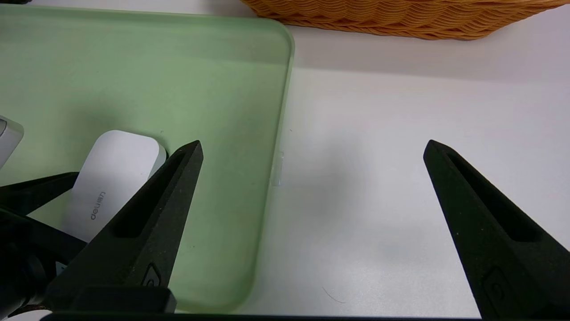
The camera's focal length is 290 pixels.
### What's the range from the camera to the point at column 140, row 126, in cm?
27.8 cm.

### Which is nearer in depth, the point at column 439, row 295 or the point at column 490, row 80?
The point at column 439, row 295.

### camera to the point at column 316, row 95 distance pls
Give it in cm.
27.6 cm.

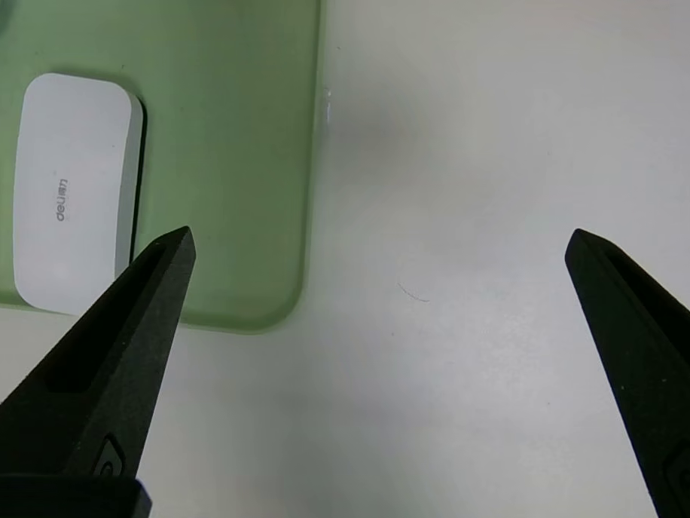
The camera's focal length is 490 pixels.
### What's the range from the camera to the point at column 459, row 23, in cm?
26.9 cm.

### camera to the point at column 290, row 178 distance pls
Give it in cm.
28.0 cm.

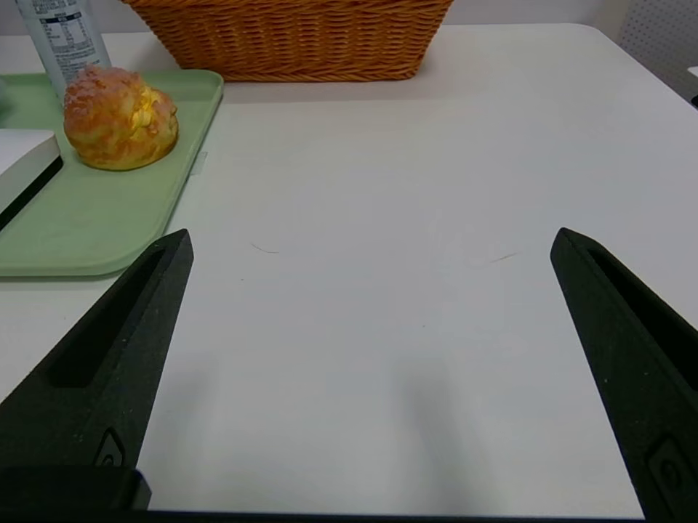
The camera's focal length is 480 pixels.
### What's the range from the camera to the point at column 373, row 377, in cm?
20.1 cm.

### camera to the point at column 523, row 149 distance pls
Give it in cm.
35.3 cm.

